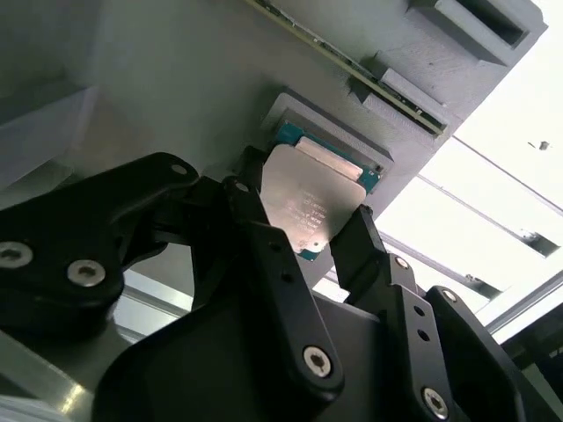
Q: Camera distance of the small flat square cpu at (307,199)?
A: roughly 14.1 centimetres
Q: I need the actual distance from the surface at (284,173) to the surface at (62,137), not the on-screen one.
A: roughly 9.5 centimetres
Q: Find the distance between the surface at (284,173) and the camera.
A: roughly 13.5 centimetres
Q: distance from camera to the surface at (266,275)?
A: roughly 7.5 centimetres
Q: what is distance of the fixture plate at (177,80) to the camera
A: roughly 14.5 centimetres
